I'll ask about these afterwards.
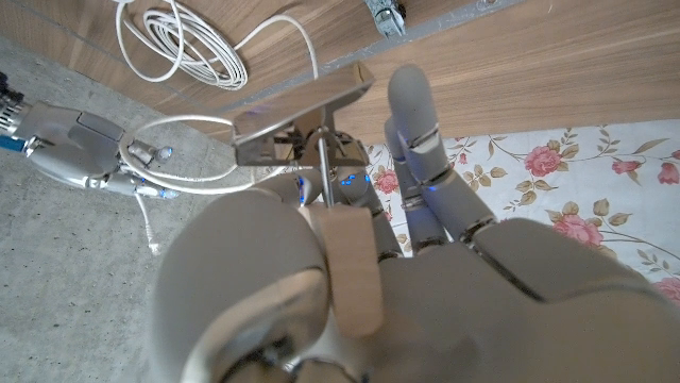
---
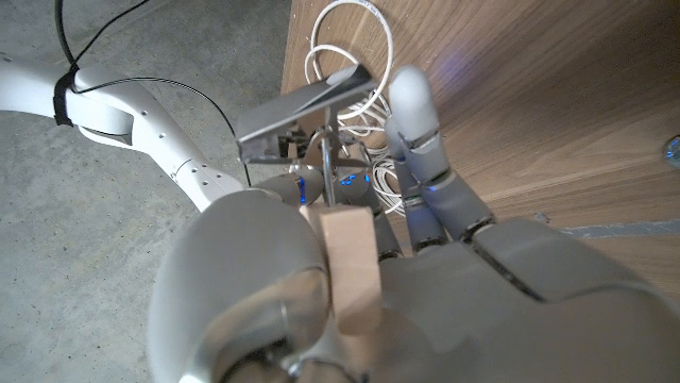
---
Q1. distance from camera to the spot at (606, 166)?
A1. 22.7 cm

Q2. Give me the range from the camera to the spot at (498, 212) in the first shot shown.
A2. 42.0 cm

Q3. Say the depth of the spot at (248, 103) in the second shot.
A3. 86.9 cm

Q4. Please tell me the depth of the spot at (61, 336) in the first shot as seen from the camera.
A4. 60.6 cm

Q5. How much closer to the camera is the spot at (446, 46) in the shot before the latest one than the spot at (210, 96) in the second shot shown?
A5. 53.5 cm

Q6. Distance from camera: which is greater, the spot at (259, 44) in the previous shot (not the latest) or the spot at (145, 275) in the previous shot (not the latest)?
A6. The spot at (145, 275) in the previous shot (not the latest)

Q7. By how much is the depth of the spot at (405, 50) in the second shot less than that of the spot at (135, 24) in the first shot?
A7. 10.0 cm

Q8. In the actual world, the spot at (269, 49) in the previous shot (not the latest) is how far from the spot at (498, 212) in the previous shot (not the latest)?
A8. 46.3 cm

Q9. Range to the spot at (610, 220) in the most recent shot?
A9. 25.8 cm

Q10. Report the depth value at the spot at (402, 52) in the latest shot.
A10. 28.6 cm

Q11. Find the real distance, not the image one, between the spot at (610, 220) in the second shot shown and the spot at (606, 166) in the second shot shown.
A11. 7.1 cm

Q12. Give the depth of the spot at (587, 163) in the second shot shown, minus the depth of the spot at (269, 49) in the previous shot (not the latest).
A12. -13.4 cm

